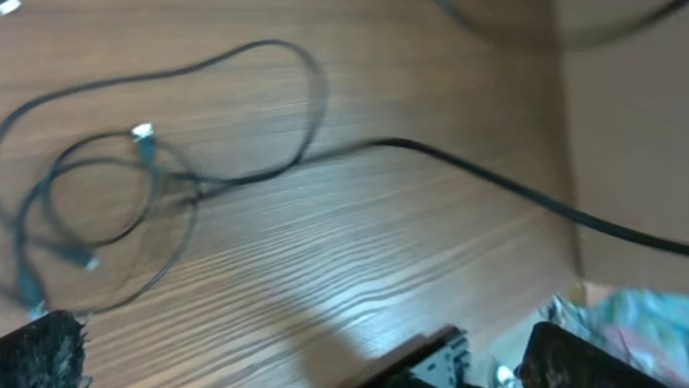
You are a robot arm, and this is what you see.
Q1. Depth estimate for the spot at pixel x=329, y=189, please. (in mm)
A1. roughly 552 millimeters

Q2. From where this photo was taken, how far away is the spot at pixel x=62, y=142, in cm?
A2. roughly 37.4 centimeters

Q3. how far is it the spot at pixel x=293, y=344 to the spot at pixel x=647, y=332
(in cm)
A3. roughly 234.8 centimeters

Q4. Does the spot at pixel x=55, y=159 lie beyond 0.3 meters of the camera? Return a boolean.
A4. true

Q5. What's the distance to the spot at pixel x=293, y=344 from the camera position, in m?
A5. roughly 0.530 meters

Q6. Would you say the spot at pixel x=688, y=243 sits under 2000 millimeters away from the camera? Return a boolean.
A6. true

